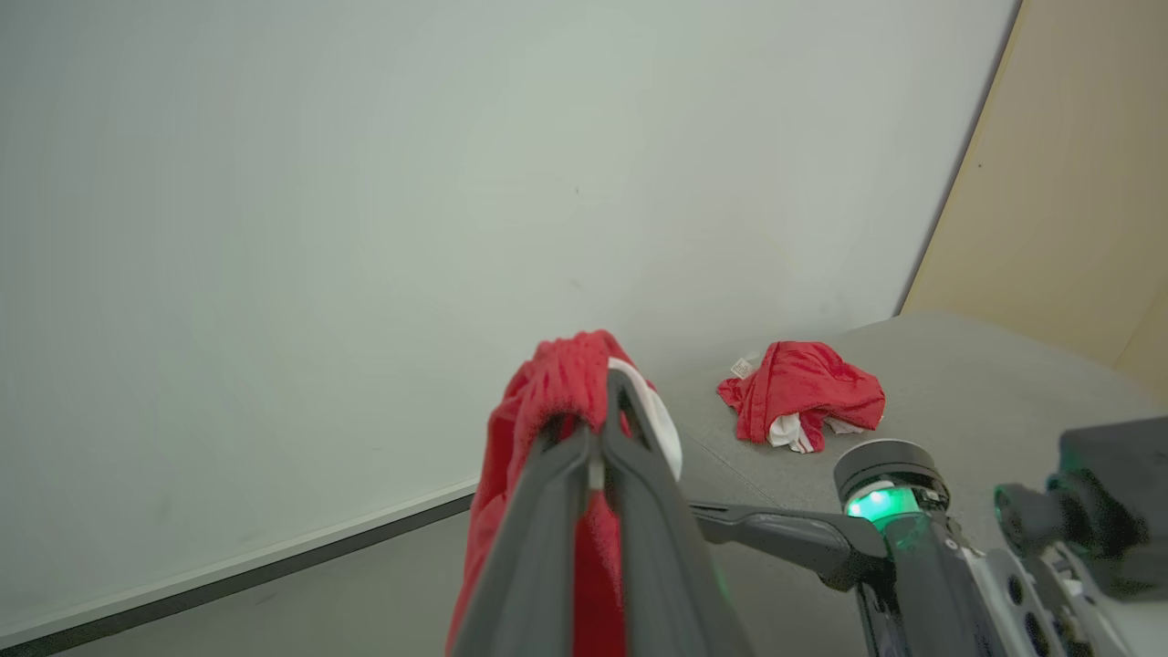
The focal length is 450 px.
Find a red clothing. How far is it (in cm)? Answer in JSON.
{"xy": [805, 381], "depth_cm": 56.4}
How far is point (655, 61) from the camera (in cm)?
68.8
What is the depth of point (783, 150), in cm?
93.0
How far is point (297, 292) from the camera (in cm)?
55.5
